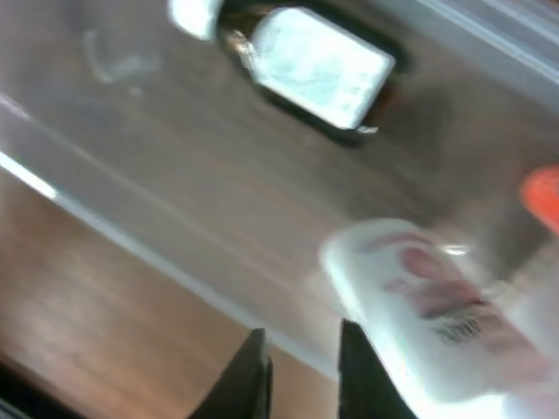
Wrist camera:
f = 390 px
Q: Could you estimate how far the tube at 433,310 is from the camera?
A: Measured from the camera, the tube at 433,310 is 15 cm away.
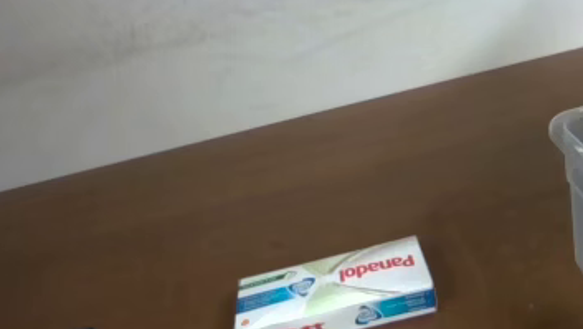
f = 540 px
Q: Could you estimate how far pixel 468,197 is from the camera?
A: Measured from the camera, pixel 468,197 is 41 cm away.
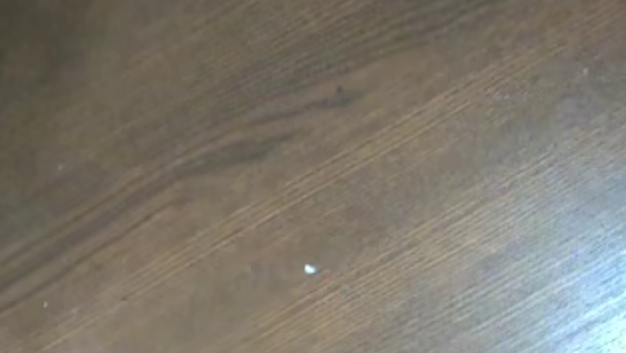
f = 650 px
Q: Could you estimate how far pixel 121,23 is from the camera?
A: Measured from the camera, pixel 121,23 is 32 cm away.
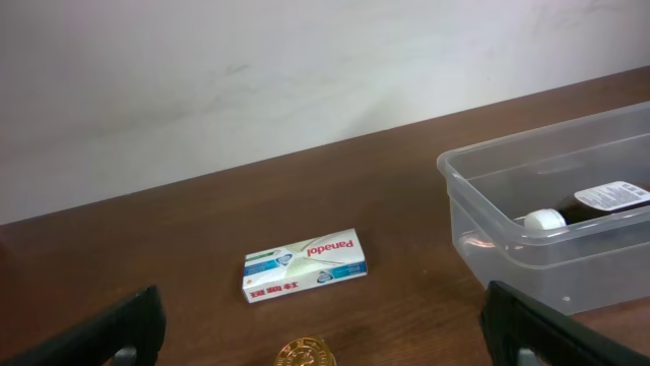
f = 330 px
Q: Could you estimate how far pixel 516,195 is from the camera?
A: Measured from the camera, pixel 516,195 is 33 cm away.
